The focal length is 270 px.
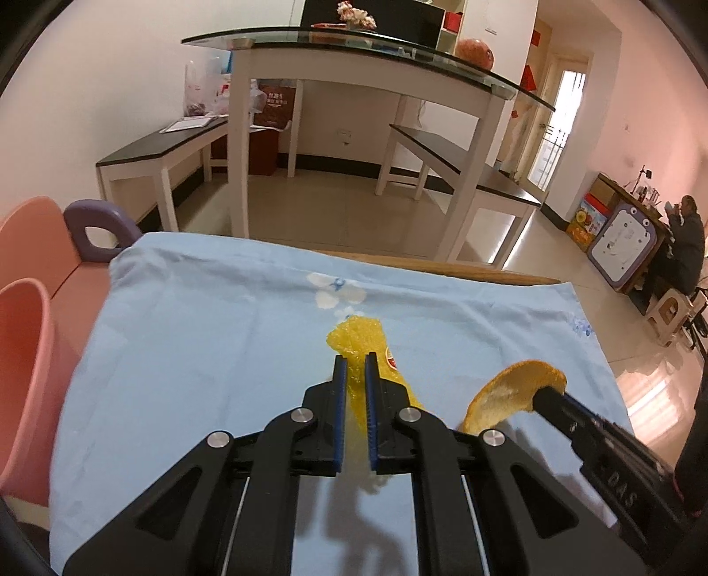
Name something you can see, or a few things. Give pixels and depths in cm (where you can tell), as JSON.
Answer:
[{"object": "glass-topped table", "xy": [354, 53]}, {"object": "purple handle", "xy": [100, 226]}, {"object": "light blue cloth", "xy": [199, 346], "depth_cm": 16.7}, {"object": "yellow bubble-wrap sheet", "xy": [361, 344], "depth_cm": 12.6}, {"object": "pink bin", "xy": [22, 368]}]

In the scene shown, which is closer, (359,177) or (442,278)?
(442,278)

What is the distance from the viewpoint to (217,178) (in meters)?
1.457

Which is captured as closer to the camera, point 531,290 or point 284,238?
point 531,290

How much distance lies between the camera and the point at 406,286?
244 mm

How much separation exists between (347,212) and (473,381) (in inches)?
50.85

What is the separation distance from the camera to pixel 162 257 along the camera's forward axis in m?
0.198

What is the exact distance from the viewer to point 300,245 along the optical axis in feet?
3.653

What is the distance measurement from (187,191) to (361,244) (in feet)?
3.404

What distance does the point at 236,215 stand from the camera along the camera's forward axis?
2.209ft

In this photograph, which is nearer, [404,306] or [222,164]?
[404,306]

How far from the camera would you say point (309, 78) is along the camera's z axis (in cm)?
45.2

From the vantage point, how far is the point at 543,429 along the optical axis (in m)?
0.160

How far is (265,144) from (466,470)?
1761mm

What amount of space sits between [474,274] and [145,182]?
1.281m

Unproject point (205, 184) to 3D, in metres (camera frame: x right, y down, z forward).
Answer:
(-0.905, -0.655, 1.384)

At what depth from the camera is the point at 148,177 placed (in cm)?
87.5

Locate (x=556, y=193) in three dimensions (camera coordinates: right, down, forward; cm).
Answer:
(204.7, -100.8, 208.1)
